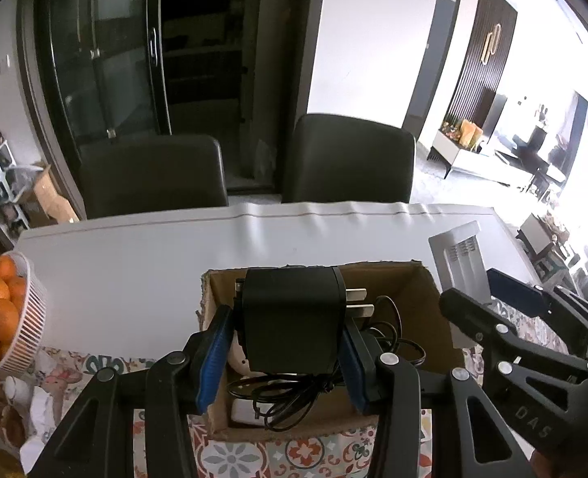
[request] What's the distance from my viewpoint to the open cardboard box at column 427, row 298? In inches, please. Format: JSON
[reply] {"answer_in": 9.7}
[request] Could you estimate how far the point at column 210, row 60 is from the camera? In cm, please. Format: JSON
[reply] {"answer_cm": 219.6}
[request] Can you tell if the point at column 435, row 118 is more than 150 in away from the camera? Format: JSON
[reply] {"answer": false}
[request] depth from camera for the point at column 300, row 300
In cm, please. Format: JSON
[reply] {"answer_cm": 9.4}
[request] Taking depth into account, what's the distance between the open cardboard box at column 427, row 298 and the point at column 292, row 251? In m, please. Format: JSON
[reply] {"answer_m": 0.251}
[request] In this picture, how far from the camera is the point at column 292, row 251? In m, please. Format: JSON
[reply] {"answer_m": 0.440}
